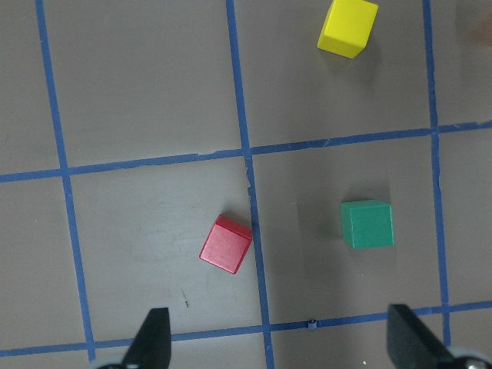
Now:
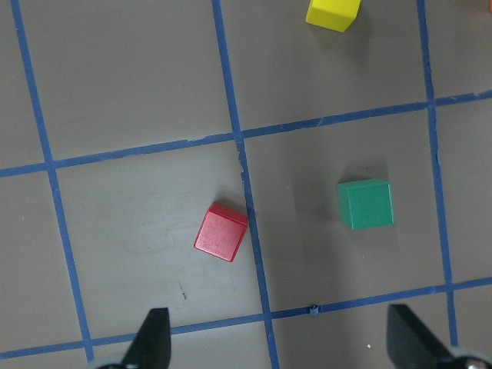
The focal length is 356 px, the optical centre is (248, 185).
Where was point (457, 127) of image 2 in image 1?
[458, 154]
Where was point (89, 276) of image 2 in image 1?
[96, 280]
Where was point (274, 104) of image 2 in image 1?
[283, 124]
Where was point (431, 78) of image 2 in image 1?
[436, 106]
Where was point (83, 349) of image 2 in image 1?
[86, 350]
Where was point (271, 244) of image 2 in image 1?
[274, 258]
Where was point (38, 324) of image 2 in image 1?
[43, 325]
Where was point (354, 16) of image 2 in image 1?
[363, 45]
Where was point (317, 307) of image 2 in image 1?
[315, 322]
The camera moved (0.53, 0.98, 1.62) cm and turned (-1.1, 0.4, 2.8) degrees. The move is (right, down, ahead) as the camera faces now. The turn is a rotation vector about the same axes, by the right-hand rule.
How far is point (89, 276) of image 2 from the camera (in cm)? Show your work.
In image 1: (96, 280)
Lens distortion: small
With the camera's turn undone = (96, 280) rotated by (1.1, -0.4, -2.8) degrees = (98, 280)
Parallax in x = 98 − 89 = 9 px, too small to triangulate
Estimated depth ≈ 46.3 cm
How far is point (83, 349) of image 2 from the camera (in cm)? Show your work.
In image 1: (86, 350)
Lens distortion: small
With the camera's turn undone = (86, 350) rotated by (1.1, -0.4, -2.8) degrees = (92, 350)
Parallax in x = 92 − 83 = 9 px, too small to triangulate
Estimated depth ≈ 47.3 cm
